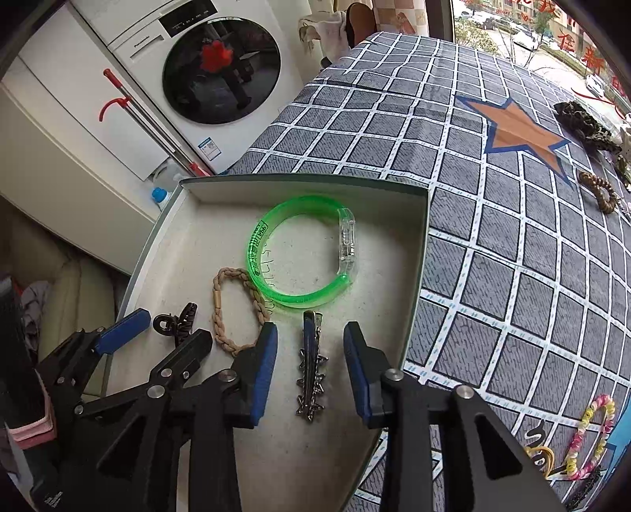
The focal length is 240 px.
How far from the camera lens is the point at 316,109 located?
23.5 cm

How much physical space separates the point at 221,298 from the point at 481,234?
0.189 m

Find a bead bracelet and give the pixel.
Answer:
(603, 193)

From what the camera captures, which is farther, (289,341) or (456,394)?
(289,341)

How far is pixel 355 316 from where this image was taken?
0.138 meters

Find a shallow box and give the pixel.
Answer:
(419, 275)

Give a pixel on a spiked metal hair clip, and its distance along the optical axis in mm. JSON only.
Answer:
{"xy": [311, 370], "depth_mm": 126}

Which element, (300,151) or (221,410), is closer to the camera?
(221,410)

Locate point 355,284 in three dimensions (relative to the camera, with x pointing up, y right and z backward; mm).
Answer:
(-10, 28, -144)

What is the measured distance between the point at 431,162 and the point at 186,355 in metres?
0.220

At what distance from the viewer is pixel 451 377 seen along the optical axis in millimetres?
111

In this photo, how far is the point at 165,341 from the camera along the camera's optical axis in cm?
17.2

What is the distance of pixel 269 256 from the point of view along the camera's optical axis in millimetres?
169

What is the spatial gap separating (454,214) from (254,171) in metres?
0.180

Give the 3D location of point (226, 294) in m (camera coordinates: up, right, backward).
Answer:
(-0.018, -0.059, -0.168)

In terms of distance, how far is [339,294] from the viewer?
0.143m

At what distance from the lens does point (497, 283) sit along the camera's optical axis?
0.120 meters

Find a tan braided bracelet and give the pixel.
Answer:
[217,315]

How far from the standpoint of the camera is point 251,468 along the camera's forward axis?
0.116 meters

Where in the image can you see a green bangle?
(256, 252)

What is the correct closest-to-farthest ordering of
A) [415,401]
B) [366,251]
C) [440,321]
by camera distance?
[415,401] < [440,321] < [366,251]

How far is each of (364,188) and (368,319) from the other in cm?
7.7
